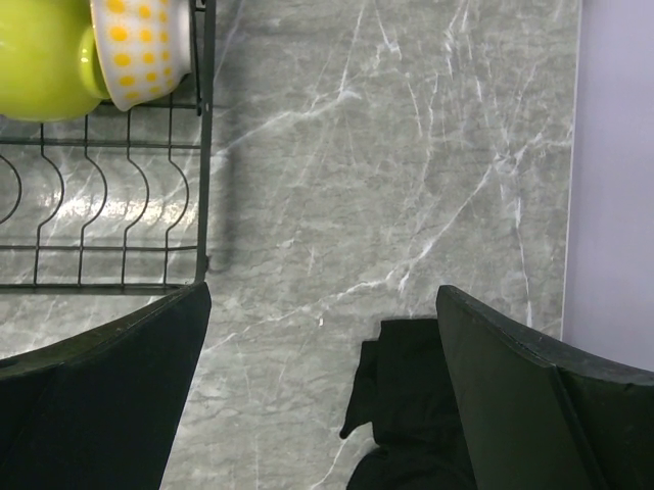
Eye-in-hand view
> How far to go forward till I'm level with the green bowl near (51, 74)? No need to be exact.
7 inches forward.
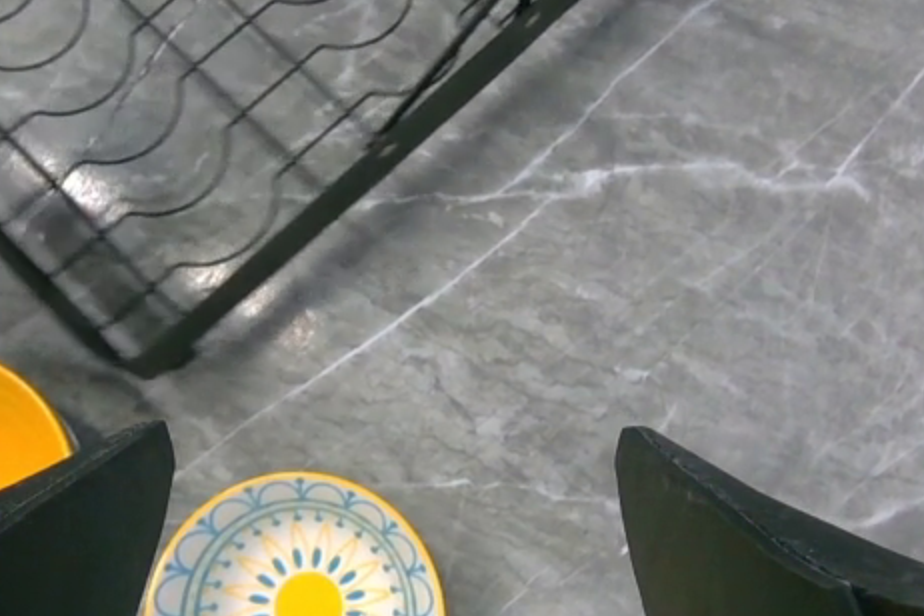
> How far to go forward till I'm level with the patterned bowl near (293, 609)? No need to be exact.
2 inches forward.
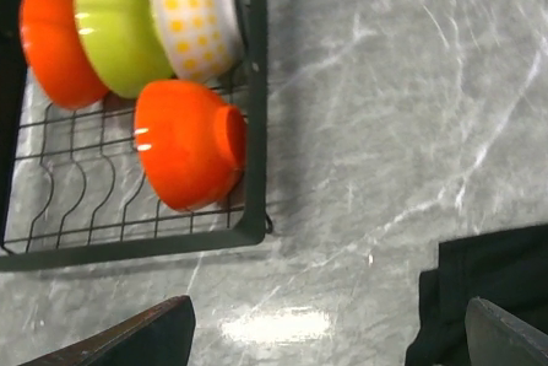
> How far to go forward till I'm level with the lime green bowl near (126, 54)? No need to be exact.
12 inches forward.
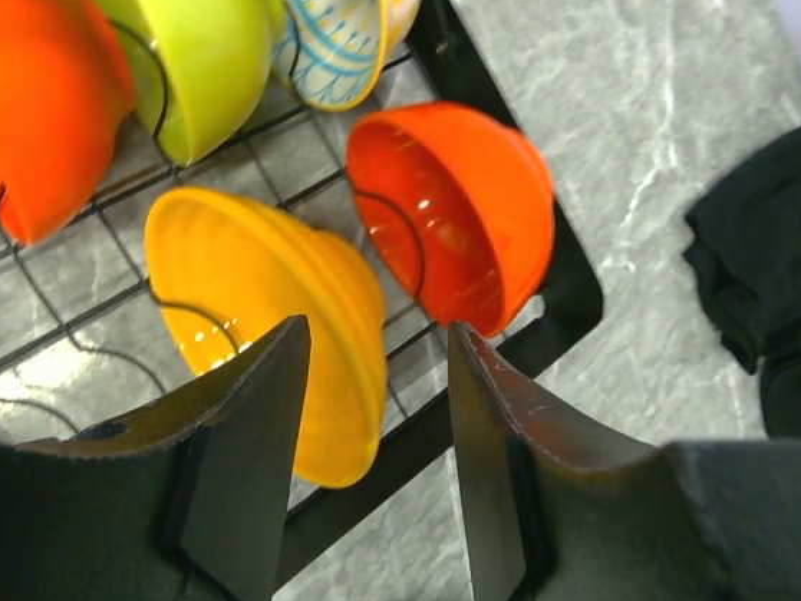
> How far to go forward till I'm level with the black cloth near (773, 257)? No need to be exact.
7 inches forward.
